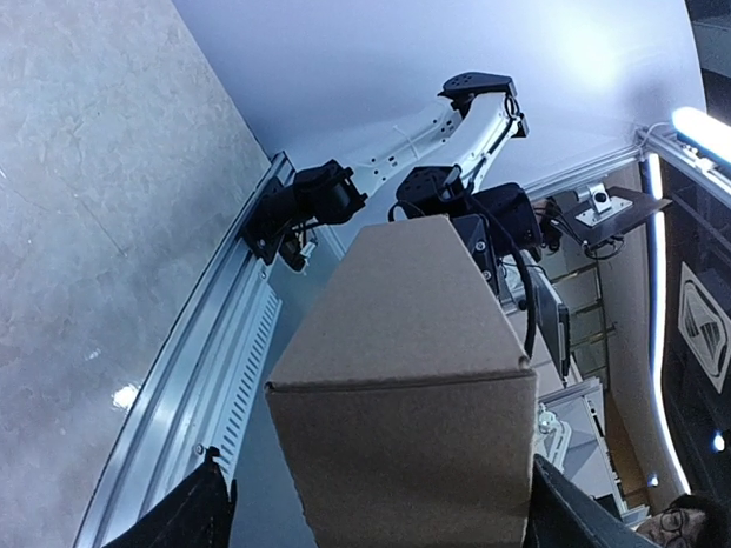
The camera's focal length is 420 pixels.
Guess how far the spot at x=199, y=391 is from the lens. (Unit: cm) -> 37.2 centimetres
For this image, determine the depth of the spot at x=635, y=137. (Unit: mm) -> 734 millimetres
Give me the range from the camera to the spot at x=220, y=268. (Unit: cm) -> 48.4 centimetres
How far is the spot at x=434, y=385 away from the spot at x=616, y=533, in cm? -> 4.5 centimetres
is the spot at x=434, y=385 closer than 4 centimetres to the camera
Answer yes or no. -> No
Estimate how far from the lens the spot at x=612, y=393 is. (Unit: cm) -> 494.6 centimetres
